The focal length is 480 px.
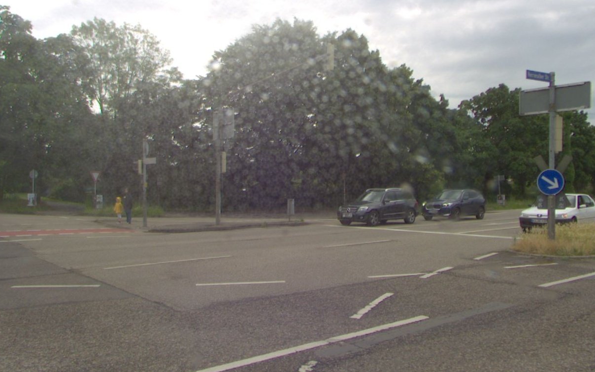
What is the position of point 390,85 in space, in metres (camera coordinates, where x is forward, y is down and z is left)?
(38.65, -7.56, -7.31)

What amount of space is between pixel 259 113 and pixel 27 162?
19048 mm

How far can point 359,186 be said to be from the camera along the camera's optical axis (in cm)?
4220

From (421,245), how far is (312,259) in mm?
4577

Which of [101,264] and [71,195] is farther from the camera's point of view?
[71,195]

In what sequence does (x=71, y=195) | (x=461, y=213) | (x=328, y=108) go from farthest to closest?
(x=71, y=195), (x=328, y=108), (x=461, y=213)

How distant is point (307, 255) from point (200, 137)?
87.3 feet

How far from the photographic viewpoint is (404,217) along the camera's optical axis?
75.5ft

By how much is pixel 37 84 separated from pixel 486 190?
157 feet

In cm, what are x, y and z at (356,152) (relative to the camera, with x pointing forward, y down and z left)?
(3510, -228, -419)

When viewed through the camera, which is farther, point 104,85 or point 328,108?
point 104,85

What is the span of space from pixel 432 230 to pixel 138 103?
24896mm

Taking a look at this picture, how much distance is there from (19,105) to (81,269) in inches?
1148

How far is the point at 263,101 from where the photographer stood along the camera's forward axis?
38.1 meters

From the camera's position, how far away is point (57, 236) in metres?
15.5

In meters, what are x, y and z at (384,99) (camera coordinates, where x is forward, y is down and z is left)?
(40.73, -6.92, -7.20)

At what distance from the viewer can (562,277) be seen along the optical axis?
8717 millimetres

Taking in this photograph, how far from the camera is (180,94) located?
3886cm

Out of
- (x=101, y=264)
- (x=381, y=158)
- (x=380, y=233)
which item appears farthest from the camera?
(x=381, y=158)

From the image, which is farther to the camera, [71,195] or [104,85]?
[71,195]

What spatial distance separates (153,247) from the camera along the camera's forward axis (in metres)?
12.9

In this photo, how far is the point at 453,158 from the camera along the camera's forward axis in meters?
41.7

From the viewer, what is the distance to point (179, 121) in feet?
117
